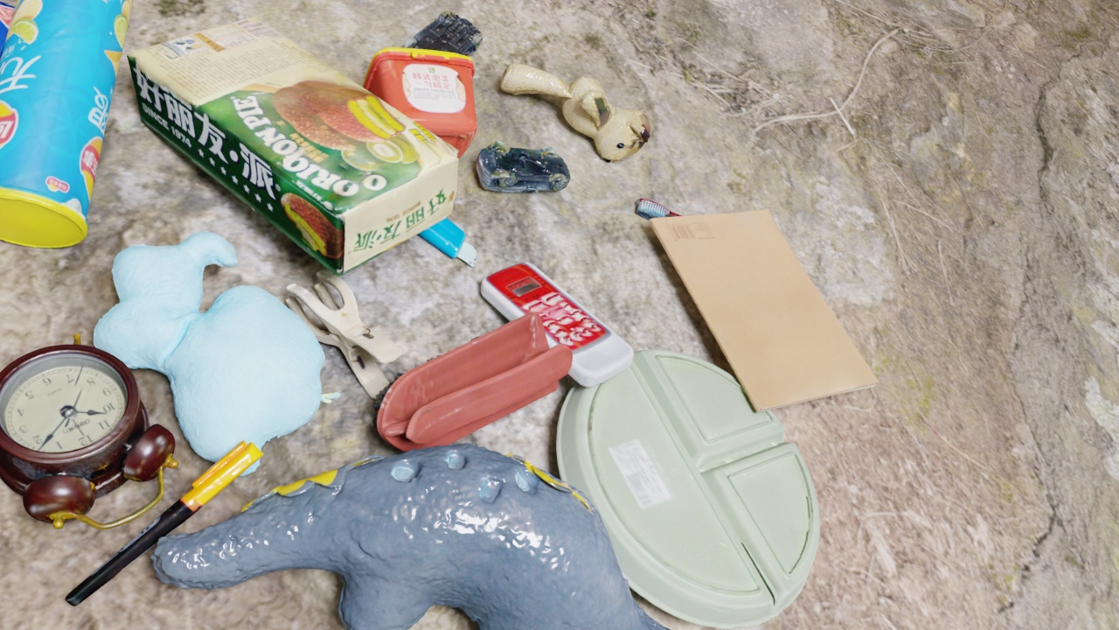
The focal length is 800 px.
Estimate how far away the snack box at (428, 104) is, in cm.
69.7
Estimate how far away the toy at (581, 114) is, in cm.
79.6
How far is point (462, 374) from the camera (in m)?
0.53
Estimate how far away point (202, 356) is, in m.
0.50
